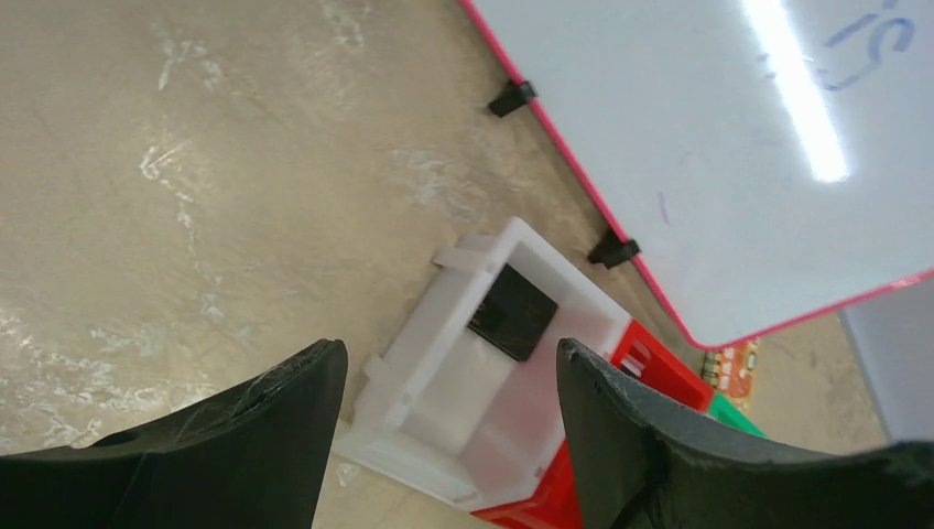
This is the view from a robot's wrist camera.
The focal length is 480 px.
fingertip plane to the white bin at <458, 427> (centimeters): 8
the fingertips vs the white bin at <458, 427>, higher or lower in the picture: higher
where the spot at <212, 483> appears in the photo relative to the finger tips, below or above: below
